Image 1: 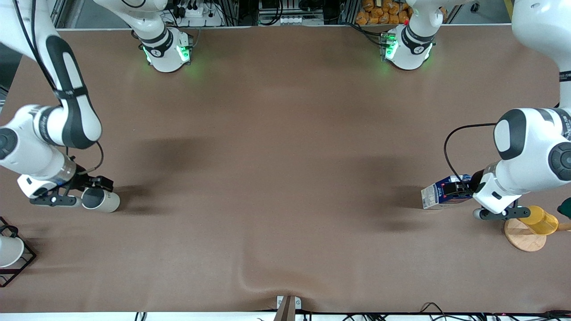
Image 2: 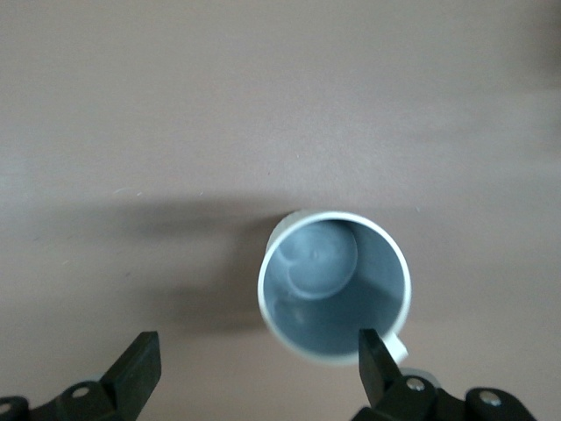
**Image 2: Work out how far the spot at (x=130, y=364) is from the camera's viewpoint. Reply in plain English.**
The spot at (x=130, y=364) is at a depth of 4.8in.

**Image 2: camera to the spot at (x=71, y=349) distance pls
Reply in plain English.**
The camera sees the spot at (x=71, y=349) at a depth of 10.9in.

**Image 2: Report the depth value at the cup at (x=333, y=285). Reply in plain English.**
Relative to the camera, the cup at (x=333, y=285) sits at a depth of 10.9in.

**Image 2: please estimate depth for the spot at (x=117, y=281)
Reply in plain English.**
From where the picture was taken, the spot at (x=117, y=281) is about 10.8in away.

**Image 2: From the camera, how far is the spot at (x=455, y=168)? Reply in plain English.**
The distance between the lens and the spot at (x=455, y=168) is 10.8in.

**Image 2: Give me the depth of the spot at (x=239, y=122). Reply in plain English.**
The estimated depth of the spot at (x=239, y=122) from the camera is 10.5in.

